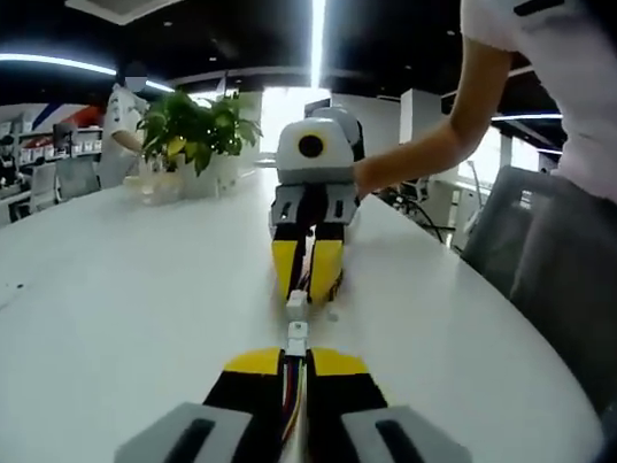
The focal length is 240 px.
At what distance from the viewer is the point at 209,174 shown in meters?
0.606

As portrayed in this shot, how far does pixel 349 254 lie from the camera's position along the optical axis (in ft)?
1.022

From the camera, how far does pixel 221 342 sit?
0.482 ft

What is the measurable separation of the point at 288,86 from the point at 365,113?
182.6 cm

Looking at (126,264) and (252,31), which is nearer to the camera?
(126,264)

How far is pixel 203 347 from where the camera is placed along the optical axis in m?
0.139

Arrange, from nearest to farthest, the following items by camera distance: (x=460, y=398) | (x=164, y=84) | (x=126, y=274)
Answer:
(x=460, y=398)
(x=126, y=274)
(x=164, y=84)

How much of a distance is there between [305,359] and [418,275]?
0.204 meters

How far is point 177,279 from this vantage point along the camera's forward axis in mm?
218

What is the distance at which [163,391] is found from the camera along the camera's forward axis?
98 millimetres

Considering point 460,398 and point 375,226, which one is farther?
point 375,226

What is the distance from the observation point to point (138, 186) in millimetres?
530

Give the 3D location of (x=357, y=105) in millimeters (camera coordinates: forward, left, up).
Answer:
(4836, -1120, 2830)

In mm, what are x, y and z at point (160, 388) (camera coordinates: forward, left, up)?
(98, 85, -91)

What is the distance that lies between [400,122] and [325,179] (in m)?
5.550

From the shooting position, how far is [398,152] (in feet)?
1.120

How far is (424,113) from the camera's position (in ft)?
13.410

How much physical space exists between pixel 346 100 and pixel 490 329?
559.5cm

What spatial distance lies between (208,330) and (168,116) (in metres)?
0.589

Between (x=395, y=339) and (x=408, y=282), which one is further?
(x=408, y=282)

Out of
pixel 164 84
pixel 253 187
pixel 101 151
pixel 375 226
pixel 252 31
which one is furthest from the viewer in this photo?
pixel 164 84

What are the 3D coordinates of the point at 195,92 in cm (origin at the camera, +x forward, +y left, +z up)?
(472.4, 270.6, 339.6)

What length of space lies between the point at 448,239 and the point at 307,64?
4.059m
